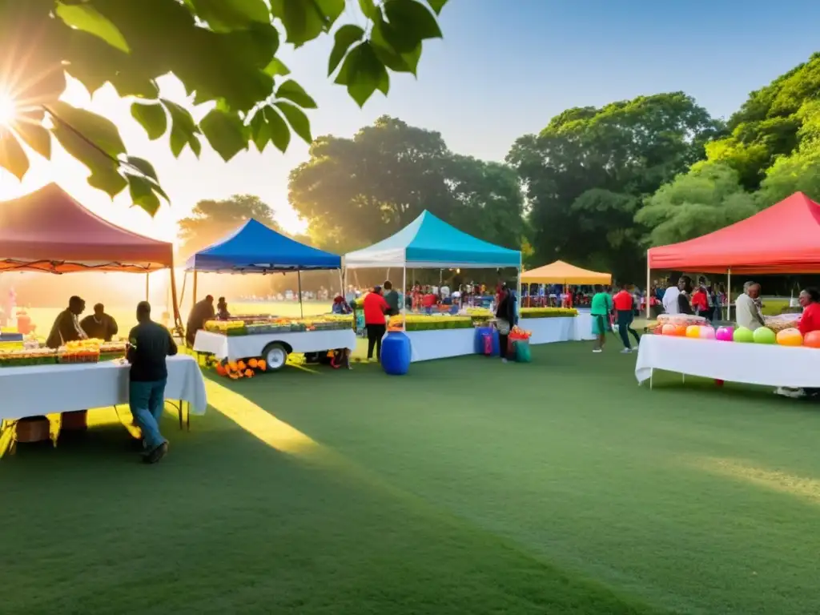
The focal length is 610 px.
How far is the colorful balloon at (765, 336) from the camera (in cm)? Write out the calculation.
Edges: (752, 335), (775, 335)
Actual span ≈ 30.5 cm
Span in the image = 775 − 752 = 23 px
Depth = focal length × actual span / span in the image = 610 × 30.5 / 23 = 808.9 cm
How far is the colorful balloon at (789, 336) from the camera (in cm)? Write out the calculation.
Edges: (775, 337), (803, 337)
Actual span ≈ 34.9 cm
Span in the image = 803 − 775 = 28 px
Depth = focal length × actual span / span in the image = 610 × 34.9 / 28 = 760.3 cm
